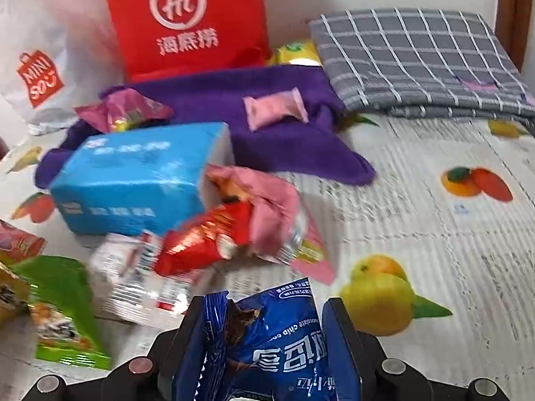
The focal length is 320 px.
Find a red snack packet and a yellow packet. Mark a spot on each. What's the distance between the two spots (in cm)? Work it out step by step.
Red snack packet: pixel (210, 238), depth ≈ 19.6 cm
Yellow packet: pixel (6, 291), depth ≈ 18.1 cm
Offset across the image ≈ 17.1 cm
Depth offset = 19.6 − 18.1 = 1.5 cm
Straight-line distance = √(offset across the image² + depth offset²) = √(17.1² + 1.5²) = 17.2 cm
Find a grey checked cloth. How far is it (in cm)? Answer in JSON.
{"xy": [411, 63], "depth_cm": 38.8}
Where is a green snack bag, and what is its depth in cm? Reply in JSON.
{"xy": [61, 293], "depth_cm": 16.8}
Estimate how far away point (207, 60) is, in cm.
43.1
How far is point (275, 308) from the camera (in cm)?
11.1
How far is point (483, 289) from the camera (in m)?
0.19
